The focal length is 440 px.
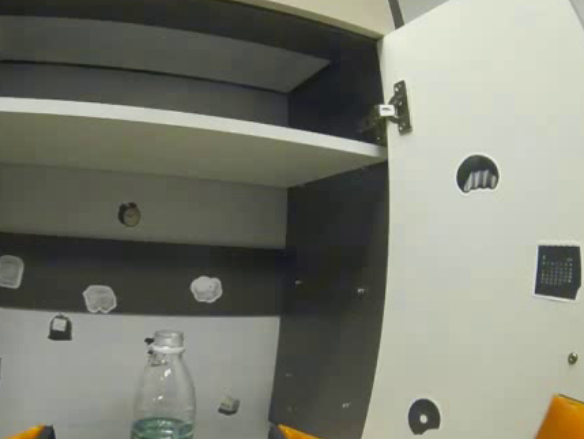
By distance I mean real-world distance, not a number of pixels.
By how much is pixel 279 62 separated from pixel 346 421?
518mm

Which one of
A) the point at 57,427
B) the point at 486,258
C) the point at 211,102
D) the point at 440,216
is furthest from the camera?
the point at 211,102

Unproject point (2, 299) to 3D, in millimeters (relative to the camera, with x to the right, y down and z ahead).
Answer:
(-380, 122, 475)

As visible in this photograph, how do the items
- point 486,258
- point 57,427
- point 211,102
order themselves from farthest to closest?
point 211,102, point 57,427, point 486,258

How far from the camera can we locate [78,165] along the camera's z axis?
52.0cm

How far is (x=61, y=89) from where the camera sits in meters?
0.53

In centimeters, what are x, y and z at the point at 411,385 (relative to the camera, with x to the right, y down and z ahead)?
(12.1, 16.8, 37.1)

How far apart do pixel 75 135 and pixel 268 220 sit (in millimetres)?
347

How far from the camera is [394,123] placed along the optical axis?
0.46m

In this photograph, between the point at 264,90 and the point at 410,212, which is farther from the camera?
the point at 264,90

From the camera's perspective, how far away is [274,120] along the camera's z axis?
66.6 centimetres

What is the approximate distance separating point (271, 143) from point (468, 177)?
0.20 meters

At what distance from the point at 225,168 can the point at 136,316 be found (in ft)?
0.85

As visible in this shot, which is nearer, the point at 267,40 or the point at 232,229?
the point at 267,40

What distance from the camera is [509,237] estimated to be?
0.31m

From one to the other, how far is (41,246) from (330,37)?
480 mm

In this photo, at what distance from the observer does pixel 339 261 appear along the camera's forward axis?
1.752 feet

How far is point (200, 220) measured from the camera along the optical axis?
616 millimetres

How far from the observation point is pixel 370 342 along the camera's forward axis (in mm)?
448

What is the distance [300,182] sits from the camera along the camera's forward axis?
2.080ft

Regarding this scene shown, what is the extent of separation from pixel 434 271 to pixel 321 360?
22.6 cm

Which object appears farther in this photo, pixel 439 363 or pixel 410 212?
pixel 410 212

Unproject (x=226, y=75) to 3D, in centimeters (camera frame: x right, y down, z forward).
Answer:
(-8.6, -24.1, 60.8)
